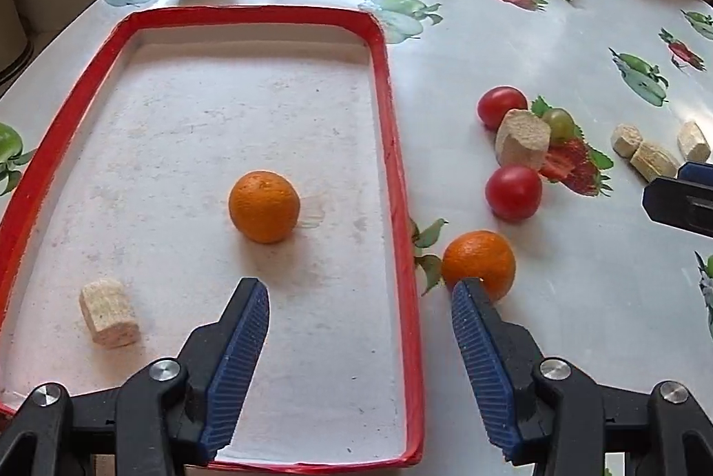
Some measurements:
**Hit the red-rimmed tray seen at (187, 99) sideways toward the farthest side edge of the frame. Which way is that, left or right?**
right

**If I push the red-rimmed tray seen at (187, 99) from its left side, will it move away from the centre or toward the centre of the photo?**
toward the centre

